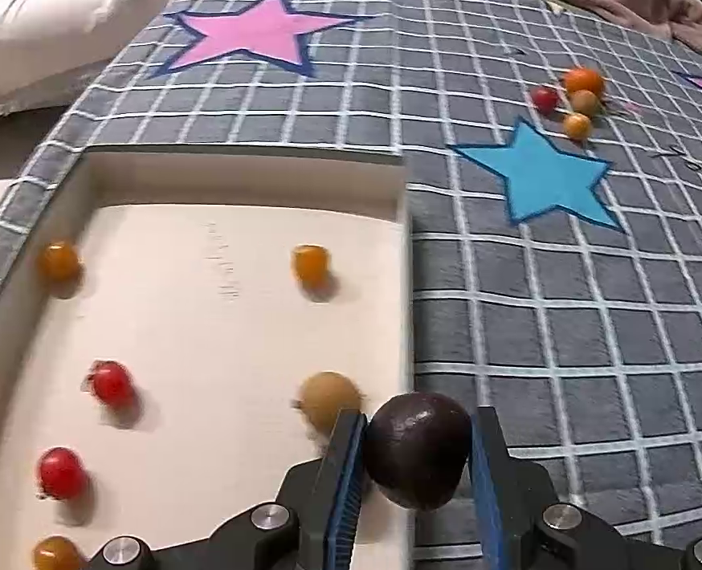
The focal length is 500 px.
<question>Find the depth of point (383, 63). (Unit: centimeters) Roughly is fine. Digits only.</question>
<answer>42</answer>
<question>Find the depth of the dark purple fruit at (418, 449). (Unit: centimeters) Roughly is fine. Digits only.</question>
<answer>11</answer>
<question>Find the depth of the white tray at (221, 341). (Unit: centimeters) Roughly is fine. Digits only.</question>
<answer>23</answer>
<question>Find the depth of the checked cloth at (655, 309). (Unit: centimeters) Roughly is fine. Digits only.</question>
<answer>26</answer>
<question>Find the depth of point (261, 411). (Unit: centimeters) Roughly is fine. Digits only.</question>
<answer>21</answer>
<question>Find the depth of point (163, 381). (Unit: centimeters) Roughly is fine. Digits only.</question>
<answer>22</answer>
